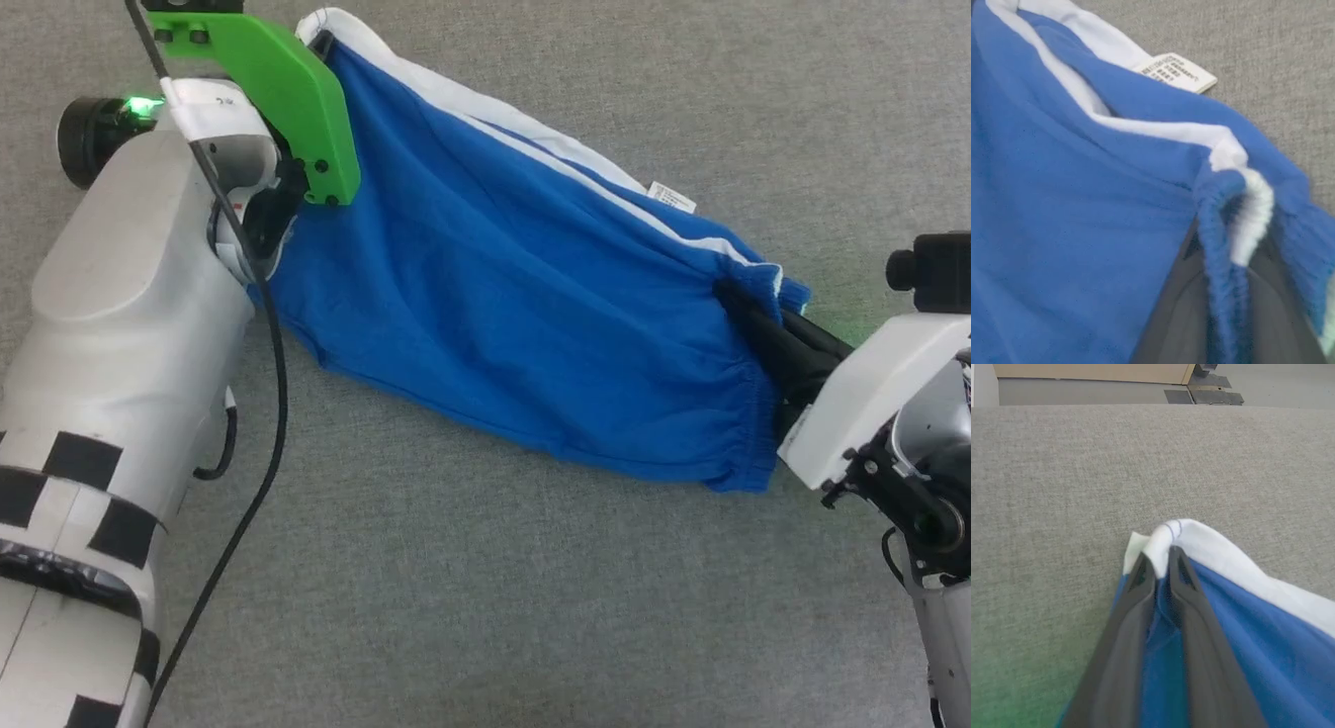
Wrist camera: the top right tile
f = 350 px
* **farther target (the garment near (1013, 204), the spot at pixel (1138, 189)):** The garment near (1013, 204)
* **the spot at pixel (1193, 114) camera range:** 10.6 cm
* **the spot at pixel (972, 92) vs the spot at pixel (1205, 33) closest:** The spot at pixel (1205, 33)
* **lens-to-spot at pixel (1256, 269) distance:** 7.2 cm
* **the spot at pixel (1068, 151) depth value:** 13.1 cm
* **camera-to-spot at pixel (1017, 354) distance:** 11.1 cm
